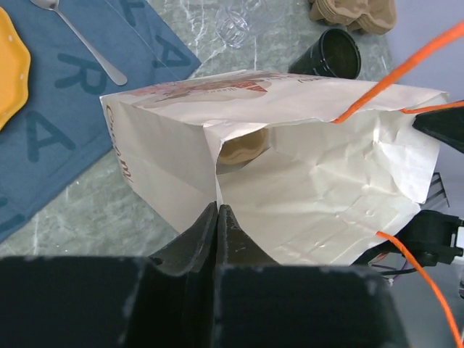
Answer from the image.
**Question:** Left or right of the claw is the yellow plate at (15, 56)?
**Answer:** Left

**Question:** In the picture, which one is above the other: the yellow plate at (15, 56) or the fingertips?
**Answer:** The yellow plate at (15, 56)

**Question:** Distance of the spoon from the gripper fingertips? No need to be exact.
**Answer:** Around 31 centimeters

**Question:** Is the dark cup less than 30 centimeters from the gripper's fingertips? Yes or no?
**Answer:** No

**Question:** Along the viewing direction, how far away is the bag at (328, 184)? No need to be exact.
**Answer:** Around 29 centimeters

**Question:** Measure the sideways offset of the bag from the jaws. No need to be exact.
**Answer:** 11 centimeters to the right

